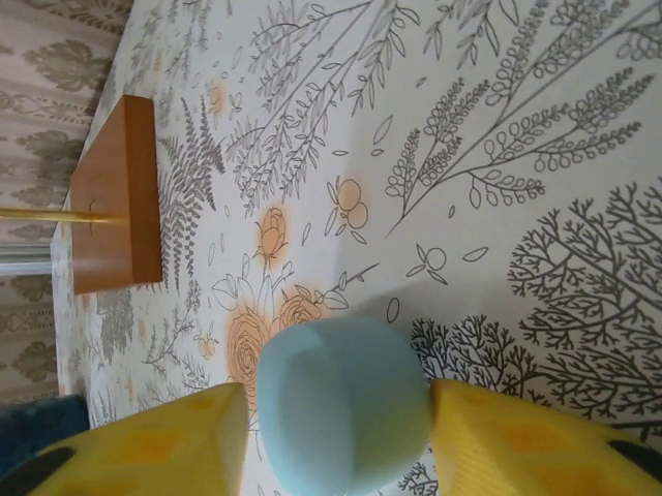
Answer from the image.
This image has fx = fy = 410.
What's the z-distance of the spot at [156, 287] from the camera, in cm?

Approx. 26.2 centimetres

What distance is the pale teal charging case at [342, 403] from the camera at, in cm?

Approx. 8.6 centimetres

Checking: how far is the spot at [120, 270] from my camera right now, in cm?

Approx. 26.5 centimetres

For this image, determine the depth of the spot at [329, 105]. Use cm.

Approx. 13.1 centimetres

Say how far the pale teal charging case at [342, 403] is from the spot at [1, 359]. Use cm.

Approx. 81.0 centimetres

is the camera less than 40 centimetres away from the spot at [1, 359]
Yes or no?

No

